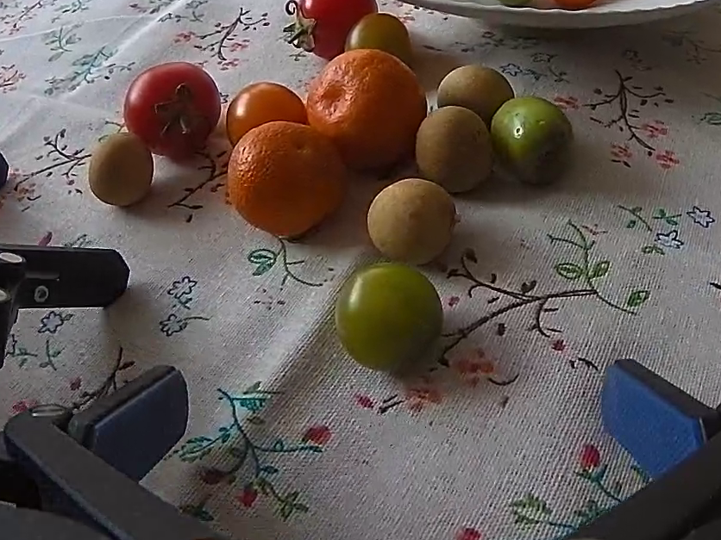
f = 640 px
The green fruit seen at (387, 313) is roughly 3 cm across.
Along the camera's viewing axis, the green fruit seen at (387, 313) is 15 cm out.
